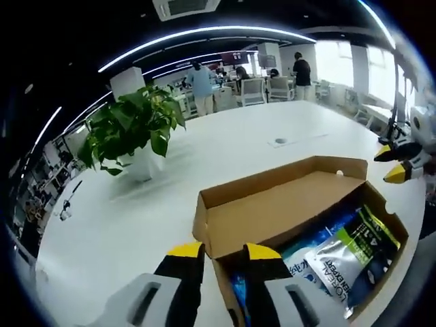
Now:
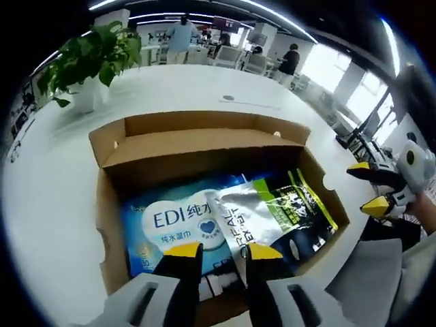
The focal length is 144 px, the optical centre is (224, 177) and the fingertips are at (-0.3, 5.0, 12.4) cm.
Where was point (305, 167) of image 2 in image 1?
[370, 200]
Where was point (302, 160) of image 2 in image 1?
[366, 195]
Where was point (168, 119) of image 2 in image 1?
[244, 185]
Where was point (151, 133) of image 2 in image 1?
[230, 201]
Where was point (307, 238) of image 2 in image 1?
[379, 263]
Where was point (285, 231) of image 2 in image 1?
[364, 265]
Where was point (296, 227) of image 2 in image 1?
[371, 258]
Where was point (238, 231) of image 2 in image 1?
[332, 277]
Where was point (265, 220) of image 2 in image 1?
[349, 261]
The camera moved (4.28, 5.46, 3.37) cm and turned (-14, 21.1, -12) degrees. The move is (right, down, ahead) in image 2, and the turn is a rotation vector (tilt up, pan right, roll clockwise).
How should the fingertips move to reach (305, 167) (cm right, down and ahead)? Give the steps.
Match in image 1: (370, 200)
Lens distortion: too large to triangulate
Depth ~ 21.9 cm
Right of the camera ~ 13.9 cm
Down from the camera ~ -1.8 cm
Offset = (right, down, depth) - fingertips = (13.9, -1.8, 21.9) - (-0.3, 5.0, 12.4) = (14.2, -6.8, 9.5) cm
Between the fingers? no
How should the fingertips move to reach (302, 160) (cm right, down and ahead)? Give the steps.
Match in image 1: (366, 195)
Lens distortion: too large to triangulate
Depth ~ 22.3 cm
Right of the camera ~ 13.4 cm
Down from the camera ~ -3.0 cm
Offset = (right, down, depth) - fingertips = (13.4, -3.0, 22.3) - (-0.3, 5.0, 12.4) = (13.7, -8.0, 9.9) cm
Between the fingers? no
